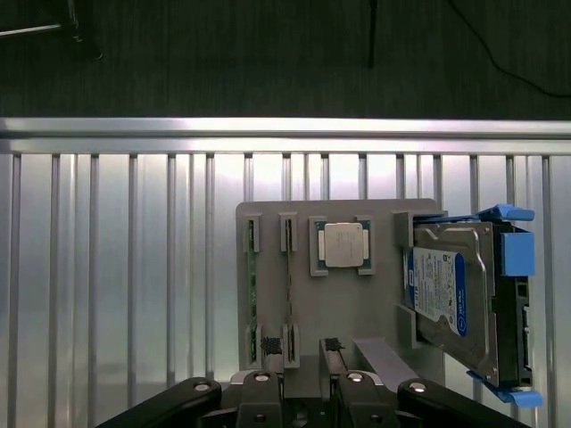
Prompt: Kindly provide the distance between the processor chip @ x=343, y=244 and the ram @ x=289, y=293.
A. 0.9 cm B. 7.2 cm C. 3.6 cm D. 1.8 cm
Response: B.

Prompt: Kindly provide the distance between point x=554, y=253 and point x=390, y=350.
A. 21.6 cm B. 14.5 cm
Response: A.

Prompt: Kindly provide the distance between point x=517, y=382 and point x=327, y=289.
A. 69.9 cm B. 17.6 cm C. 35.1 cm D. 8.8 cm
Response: B.

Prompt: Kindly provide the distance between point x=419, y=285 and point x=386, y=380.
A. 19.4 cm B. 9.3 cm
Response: B.

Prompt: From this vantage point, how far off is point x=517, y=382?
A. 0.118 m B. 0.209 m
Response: B.

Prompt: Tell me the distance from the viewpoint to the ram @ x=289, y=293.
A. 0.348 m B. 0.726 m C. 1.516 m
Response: A.

